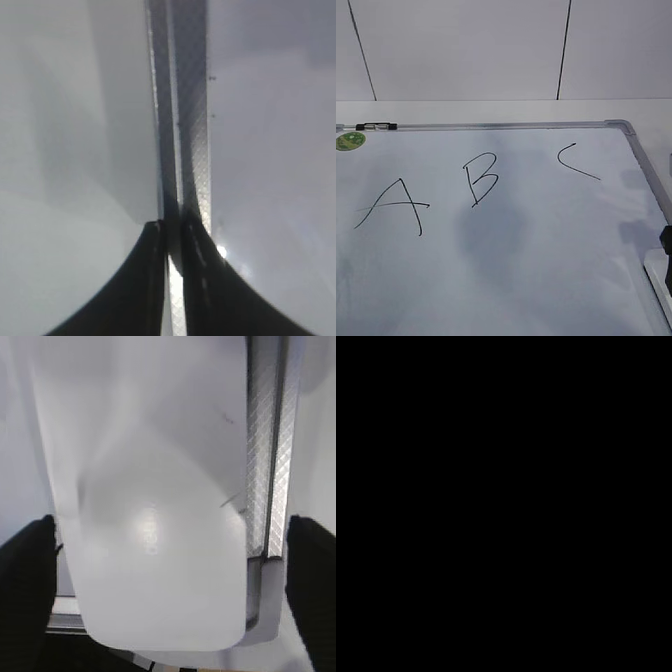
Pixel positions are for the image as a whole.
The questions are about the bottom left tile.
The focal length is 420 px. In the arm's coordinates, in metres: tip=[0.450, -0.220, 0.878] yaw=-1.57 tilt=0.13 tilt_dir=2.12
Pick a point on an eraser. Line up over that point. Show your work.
Eraser: at (151, 474)
Spot straight below the gripper: (172, 519)
Gap right in the image ~ -0.007 m
Gap up in the image ~ 0.015 m
Image right, in the arm's axes = (cos(yaw), sin(yaw)) = (cos(-1.57), sin(-1.57)) = (0.001, -1.000)
Image up, in the arm's axes = (-sin(yaw), cos(yaw)) = (1.000, 0.001)
Move = gap right * image right + gap up * image up = -0.007 * (0.001, -1.000) + 0.015 * (1.000, 0.001) = (0.015, 0.007) m
Target = tip + move = (0.450, -0.220) + (0.015, 0.007) = (0.465, -0.213) m
Distance to move = sqrt(0.015**2 + 0.007**2) = 0.017 m
Already lined up (within 0.02 m)? 0.017 < 0.02, so yes
